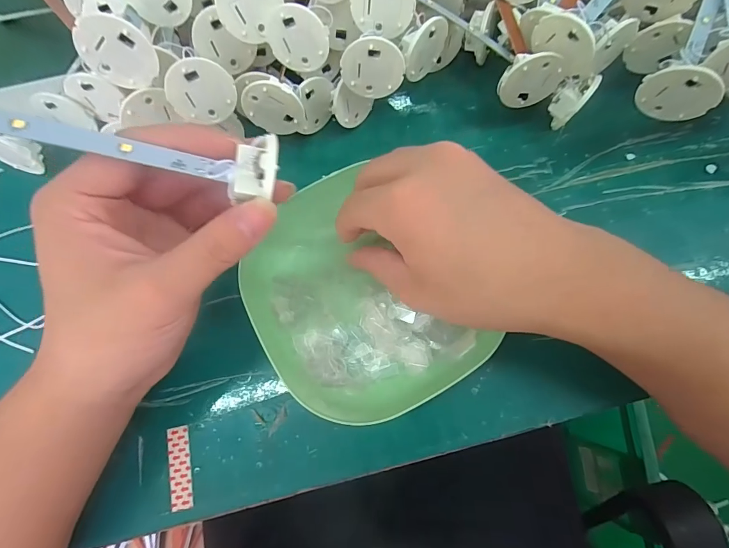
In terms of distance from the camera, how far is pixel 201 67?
211 mm

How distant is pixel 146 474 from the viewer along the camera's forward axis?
0.701 ft

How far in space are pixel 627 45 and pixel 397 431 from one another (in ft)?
0.938

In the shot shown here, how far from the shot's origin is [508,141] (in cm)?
26.7

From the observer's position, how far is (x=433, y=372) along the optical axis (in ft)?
0.698

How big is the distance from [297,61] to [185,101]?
0.074 m

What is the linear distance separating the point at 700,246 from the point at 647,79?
0.374ft

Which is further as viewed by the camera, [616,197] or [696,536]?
[696,536]

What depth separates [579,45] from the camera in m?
0.214

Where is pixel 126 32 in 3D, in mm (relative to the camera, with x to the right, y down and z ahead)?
(-124, -126, 192)

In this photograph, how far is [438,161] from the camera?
0.159 m

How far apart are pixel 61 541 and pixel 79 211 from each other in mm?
171

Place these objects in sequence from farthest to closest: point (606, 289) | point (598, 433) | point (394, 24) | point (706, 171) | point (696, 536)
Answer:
point (598, 433)
point (696, 536)
point (706, 171)
point (394, 24)
point (606, 289)

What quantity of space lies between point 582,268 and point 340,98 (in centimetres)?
18.3

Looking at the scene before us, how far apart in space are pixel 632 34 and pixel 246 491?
1.190 feet

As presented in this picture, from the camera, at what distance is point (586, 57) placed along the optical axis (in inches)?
8.56

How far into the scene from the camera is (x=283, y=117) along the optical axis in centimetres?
23.9

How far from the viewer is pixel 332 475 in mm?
212

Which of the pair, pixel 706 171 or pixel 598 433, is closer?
pixel 706 171

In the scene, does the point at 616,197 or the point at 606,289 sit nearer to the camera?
the point at 606,289

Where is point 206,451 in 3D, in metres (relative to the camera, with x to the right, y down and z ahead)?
(-0.093, 0.104, 0.217)

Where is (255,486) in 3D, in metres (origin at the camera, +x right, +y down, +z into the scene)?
(-0.063, 0.122, 0.212)

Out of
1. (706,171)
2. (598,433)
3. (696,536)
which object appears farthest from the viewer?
(598,433)
